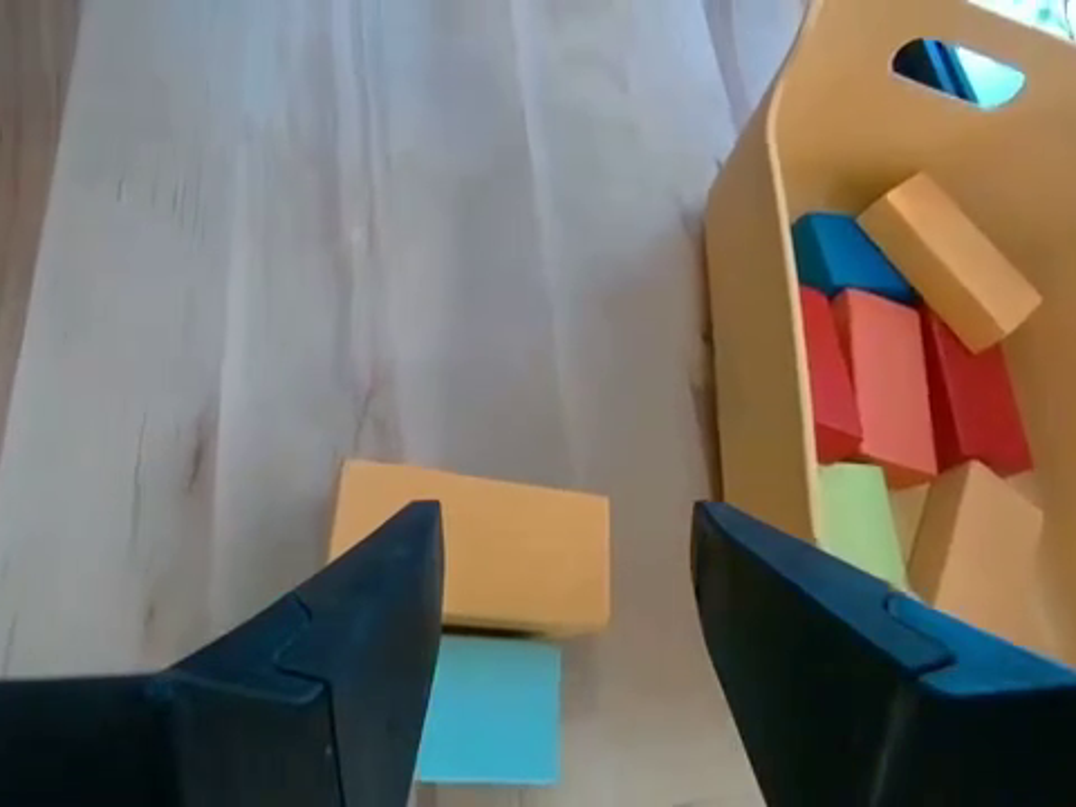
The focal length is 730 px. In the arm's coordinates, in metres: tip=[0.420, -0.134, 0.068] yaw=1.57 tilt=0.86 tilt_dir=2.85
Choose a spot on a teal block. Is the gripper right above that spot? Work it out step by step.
Teal block: pixel (489, 707)
Going straight down, the gripper lands at: (486, 592)
Gap right in the picture: about 0.005 m
Gap up in the picture: about -0.021 m
Picture right, in the arm's axes = (cos(yaw), sin(yaw)) = (cos(1.57), sin(1.57)) = (0.001, 1.000)
Picture up, in the arm's axes = (-sin(yaw), cos(yaw)) = (-1.000, 0.001)
Move = gap right * picture right + gap up * picture up = 0.005 * (0.001, 1.000) + (-0.021) * (-1.000, 0.001) = (0.021, 0.005) m
Goal = tip + move = (0.420, -0.134) + (0.021, 0.005) = (0.441, -0.129) m
Distance to move = sqrt(0.021^2 + 0.005^2) = 0.022 m
Lined up (within 0.02 m)? 0.022 >= 0.02, so no
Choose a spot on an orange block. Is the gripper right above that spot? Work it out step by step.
Orange block: pixel (474, 550)
Going straight down, the gripper lands at: (486, 592)
Gap right in the picture: about -0.003 m
Gap up in the picture: about 0.008 m
Picture right, in the arm's axes = (cos(yaw), sin(yaw)) = (cos(1.57), sin(1.57)) = (0.001, 1.000)
Picture up, in the arm's axes = (-sin(yaw), cos(yaw)) = (-1.000, 0.001)
Move = gap right * picture right + gap up * picture up = -0.003 * (0.001, 1.000) + 0.008 * (-1.000, 0.001) = (-0.008, -0.003) m
Goal = tip + move = (0.420, -0.134) + (-0.008, -0.003) = (0.412, -0.137) m
Distance to move = sqrt((-0.008)^2 + (-0.003)^2) = 0.009 m
Lined up (within 0.02 m)? 0.009 < 0.02, so yes
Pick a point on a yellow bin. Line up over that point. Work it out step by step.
Yellow bin: pixel (763, 337)
Going straight down, the gripper lands at: (486, 592)
Gap right in the picture: about 0.072 m
Gap up in the picture: about 0.069 m
Picture right, in the arm's axes = (cos(yaw), sin(yaw)) = (cos(1.57), sin(1.57)) = (0.001, 1.000)
Picture up, in the arm's axes = (-sin(yaw), cos(yaw)) = (-1.000, 0.001)
Move = gap right * picture right + gap up * picture up = 0.072 * (0.001, 1.000) + 0.069 * (-1.000, 0.001) = (-0.069, 0.072) m
Goal = tip + move = (0.420, -0.134) + (-0.069, 0.072) = (0.351, -0.062) m
Distance to move = sqrt((-0.069)^2 + 0.072^2) = 0.100 m
Lined up before moving (within 0.02 m)? 0.100 >= 0.02, so no
